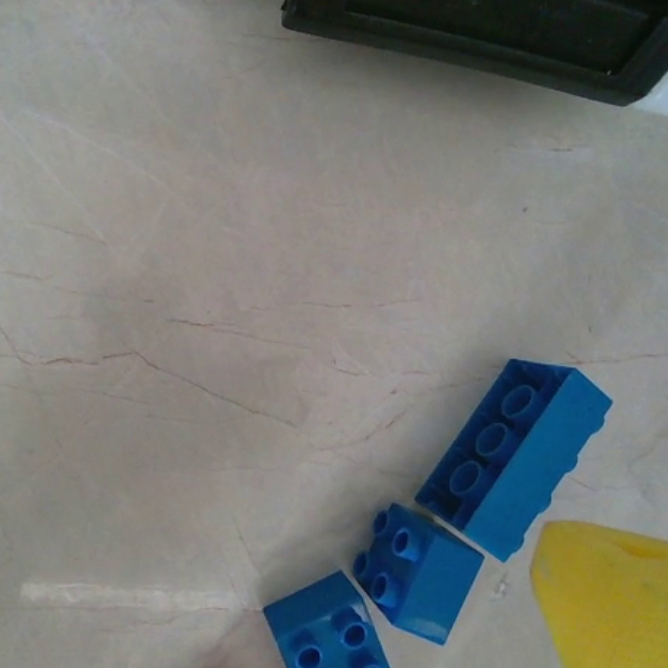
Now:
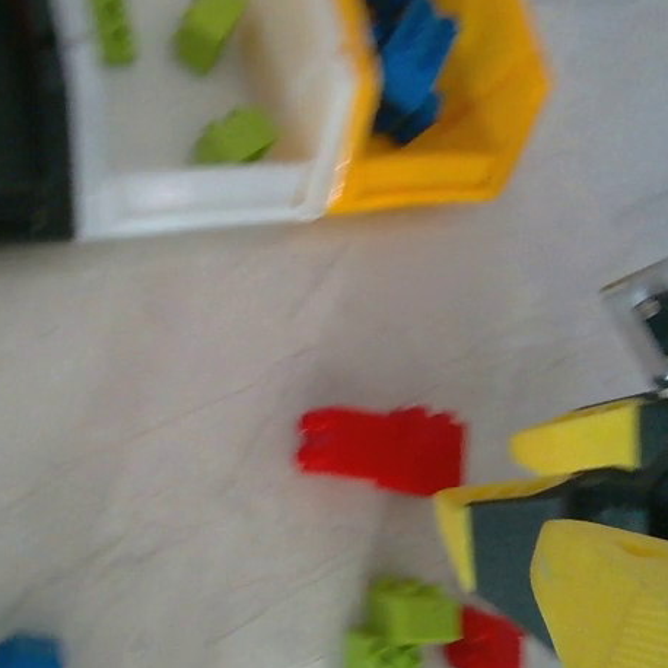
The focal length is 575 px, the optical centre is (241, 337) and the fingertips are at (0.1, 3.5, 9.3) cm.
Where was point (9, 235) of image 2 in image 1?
[575, 72]
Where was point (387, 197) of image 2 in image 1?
out of view
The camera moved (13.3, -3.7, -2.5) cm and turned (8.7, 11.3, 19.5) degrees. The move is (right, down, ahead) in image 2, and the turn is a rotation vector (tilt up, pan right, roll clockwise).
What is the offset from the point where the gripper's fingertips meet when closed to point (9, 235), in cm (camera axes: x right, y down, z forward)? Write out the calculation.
Same point in image 1: (575, 72)
Lens distortion: small
With the camera's turn undone = (575, 72) rotated by (-8.7, -11.3, -19.5) degrees = (347, 121)
Disparity in x = 347 − 9 = 338 px
Pixels from centre = 347 − 241 = 106 px
Depth = (focal length × move right − pixels from centre × move ahead) ÷ disparity = (575 × 13.3 − 106 × (-2.5)) ÷ 338 = (7647.5 − (-265)) ÷ 338 = 7912.5 ÷ 338 = 23.4 cm
Right of the camera = (x − centre x) × depth ÷ focal length = (9 − 241) × 23.4 ÷ 575 = -9.4 cm
Down from the camera = (y − centre y) × depth ÷ focal length = (235 − 337) × 23.4 ÷ 575 = -4.2 cm
From the fingertips = (right, down, depth) − fingertips = (-9.4, -4.2, 23.4) − (0.1, 3.5, 9.3) = (-9.5, -7.7, 14.1) cm
Between the fingers? no
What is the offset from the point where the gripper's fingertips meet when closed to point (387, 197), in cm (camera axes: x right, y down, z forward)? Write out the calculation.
Same point in image 1: out of view, so can't triangulate
Depth by eye ≈ 29.8 cm
Right of the camera = (x − centre x) × depth ÷ focal length = (387 − 241) × 29.8 ÷ 575 = 7.6 cm
Down from the camera = (y − centre y) × depth ÷ focal length = (197 − 337) × 29.8 ÷ 575 = -7.3 cm
From the fingertips = (right, down, depth) − fingertips = (7.6, -7.3, 29.8) − (0.1, 3.5, 9.3) = (7.5, -10.8, 20.5) cm
Between the fingers? no
